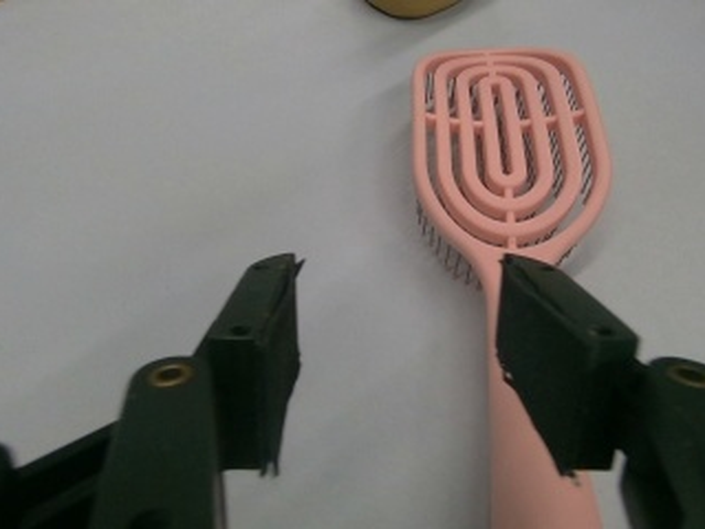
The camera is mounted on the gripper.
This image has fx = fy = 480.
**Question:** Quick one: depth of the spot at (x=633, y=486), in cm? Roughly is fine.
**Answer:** Around 7 cm.

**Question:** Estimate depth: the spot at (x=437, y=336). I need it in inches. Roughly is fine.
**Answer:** Roughly 7 in.

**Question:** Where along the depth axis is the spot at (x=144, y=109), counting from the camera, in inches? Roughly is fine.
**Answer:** It's 10 in away.

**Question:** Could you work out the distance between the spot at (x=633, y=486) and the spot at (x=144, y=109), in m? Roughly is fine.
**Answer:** 0.26 m

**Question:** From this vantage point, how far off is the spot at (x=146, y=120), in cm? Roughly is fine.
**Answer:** Its depth is about 24 cm.

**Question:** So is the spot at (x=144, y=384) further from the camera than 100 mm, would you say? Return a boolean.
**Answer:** False

